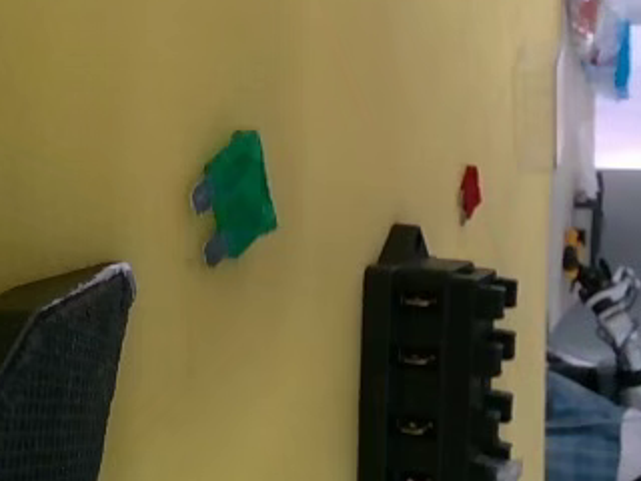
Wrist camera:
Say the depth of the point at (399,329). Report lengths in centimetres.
Approximately 20cm.
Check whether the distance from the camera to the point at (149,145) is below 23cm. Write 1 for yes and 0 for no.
1
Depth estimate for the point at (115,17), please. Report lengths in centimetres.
The point at (115,17) sits about 10cm away.
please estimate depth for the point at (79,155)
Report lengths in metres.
Estimated at 0.10m.
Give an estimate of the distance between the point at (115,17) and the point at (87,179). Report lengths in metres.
That's roughly 0.02m.
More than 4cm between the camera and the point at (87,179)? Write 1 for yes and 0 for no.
1
